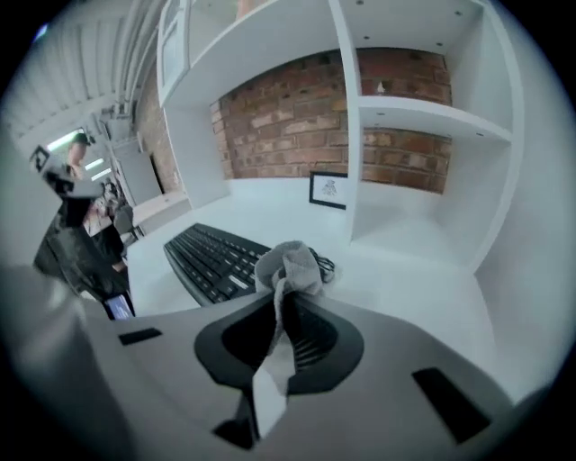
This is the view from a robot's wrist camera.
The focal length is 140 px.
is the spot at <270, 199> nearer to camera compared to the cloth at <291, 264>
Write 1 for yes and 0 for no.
0
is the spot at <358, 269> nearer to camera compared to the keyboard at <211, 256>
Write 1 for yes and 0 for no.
1
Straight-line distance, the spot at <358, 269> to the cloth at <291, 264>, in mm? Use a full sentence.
The 3D distance between the spot at <358, 269> and the cloth at <291, 264> comes to 174 millimeters.
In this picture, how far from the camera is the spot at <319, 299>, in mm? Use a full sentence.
In this image, the depth of the spot at <319, 299> is roughly 88 millimeters.
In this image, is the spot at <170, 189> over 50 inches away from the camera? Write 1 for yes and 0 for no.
1
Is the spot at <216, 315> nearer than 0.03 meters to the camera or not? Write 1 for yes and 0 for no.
0
